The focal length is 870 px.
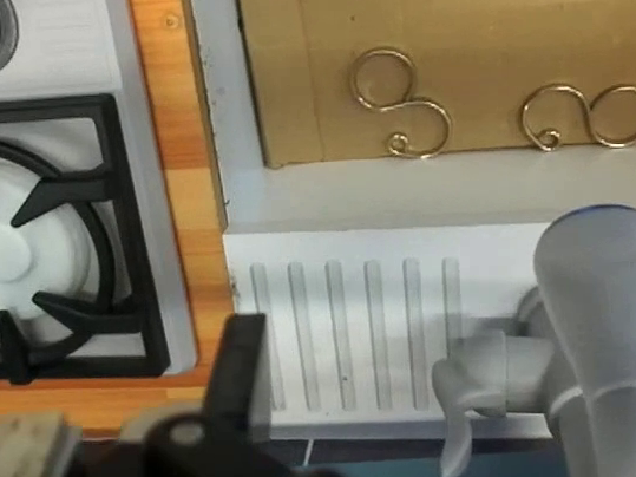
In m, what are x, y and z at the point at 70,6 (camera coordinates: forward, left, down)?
(0.378, 0.105, -0.099)

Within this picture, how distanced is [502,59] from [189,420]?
0.395 metres

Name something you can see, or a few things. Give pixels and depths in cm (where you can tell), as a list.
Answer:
- ribbed white deck (354, 342): 43.7 cm
- grey gooseneck faucet (614, 342)

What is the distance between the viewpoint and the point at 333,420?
459mm

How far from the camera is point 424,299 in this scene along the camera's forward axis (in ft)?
1.381

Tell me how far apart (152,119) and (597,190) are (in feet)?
0.717

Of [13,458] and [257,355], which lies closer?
[13,458]

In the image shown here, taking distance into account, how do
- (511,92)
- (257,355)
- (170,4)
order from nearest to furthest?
1. (257,355)
2. (170,4)
3. (511,92)

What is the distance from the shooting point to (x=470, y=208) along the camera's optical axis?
1.394 feet

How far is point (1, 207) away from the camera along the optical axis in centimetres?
41.5

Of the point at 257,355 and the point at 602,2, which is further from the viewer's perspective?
the point at 602,2

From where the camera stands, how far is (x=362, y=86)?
49.2cm

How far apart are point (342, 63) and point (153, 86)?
0.126 m

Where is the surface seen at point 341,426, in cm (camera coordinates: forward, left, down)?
(45.9, -1.3, 10.0)

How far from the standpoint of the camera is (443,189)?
454mm

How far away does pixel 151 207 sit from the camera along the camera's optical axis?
1.352ft

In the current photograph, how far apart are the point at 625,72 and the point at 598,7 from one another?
0.128 feet

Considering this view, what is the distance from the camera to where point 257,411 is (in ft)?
0.422
